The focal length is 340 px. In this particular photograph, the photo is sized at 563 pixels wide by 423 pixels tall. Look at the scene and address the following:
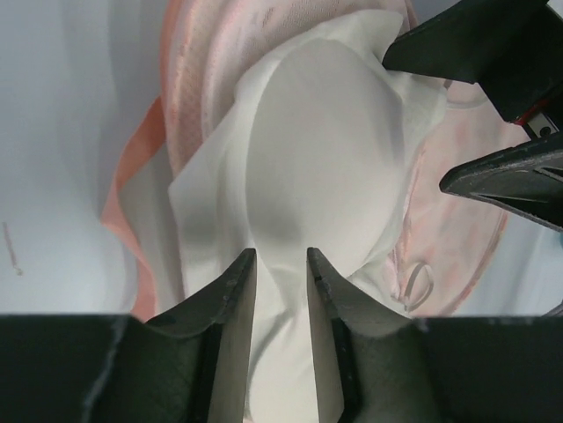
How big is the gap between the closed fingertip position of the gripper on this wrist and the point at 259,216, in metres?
0.020

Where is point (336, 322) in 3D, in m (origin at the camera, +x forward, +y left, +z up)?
(0.072, -0.011, -0.023)

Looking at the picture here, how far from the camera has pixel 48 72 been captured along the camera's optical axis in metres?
0.127

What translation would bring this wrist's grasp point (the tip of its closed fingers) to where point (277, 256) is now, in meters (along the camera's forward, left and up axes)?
(0.019, 0.002, -0.003)

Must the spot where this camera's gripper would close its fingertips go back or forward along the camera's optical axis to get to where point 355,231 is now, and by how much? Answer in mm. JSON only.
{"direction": "forward", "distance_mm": 43}

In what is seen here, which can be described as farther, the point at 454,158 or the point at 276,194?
the point at 454,158

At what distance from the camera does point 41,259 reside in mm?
148

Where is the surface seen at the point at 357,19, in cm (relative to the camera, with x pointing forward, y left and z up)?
(17.2, -3.7, 9.8)

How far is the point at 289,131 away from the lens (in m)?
0.154

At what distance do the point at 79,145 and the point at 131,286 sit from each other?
0.073m

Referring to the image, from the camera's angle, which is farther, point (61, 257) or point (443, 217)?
point (443, 217)

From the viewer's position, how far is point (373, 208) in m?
0.198

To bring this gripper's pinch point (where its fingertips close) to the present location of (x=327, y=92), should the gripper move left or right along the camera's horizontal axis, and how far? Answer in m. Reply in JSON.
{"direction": "right", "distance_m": 0.022}

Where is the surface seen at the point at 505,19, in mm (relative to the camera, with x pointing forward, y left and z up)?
(187, -122, 107)

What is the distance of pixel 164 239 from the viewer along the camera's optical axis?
0.564 ft

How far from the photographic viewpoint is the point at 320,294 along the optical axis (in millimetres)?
94

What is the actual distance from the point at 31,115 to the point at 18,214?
4.0cm

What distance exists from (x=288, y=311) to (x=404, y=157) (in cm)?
11.5

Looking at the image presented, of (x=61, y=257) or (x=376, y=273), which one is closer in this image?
(x=61, y=257)

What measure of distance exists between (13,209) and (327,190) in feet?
0.448

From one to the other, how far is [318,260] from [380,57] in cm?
13.4

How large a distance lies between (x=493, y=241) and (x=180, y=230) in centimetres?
37.6

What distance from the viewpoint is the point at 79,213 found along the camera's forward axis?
150 millimetres

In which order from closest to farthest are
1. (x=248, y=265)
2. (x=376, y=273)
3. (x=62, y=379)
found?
1. (x=62, y=379)
2. (x=248, y=265)
3. (x=376, y=273)

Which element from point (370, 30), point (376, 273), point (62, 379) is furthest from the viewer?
point (376, 273)

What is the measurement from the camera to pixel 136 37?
0.137m

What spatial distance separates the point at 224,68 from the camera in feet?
0.438
